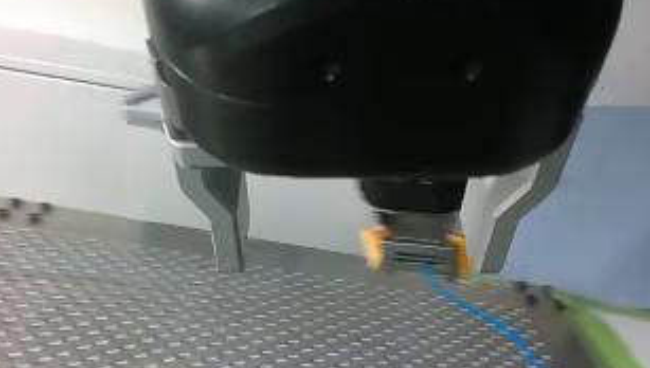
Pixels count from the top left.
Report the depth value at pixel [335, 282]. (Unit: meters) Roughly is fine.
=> It's roughly 0.62 m from the lens.
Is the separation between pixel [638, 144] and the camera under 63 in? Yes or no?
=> yes
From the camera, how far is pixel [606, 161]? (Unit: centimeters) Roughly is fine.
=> That's 96 cm.
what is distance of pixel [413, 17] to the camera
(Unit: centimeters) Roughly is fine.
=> Approximately 8 cm.
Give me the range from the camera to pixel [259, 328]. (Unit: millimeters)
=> It's about 515 mm away.
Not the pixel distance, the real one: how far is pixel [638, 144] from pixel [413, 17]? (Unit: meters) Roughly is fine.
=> Around 1.05 m.
